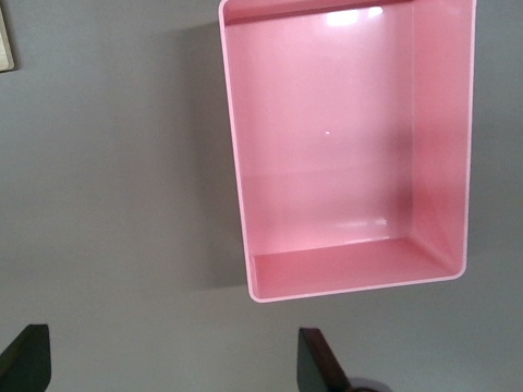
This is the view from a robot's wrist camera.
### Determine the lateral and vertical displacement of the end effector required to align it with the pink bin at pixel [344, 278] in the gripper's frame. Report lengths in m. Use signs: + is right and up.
0.177, -0.090

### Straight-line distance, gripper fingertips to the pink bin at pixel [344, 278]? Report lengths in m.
0.376

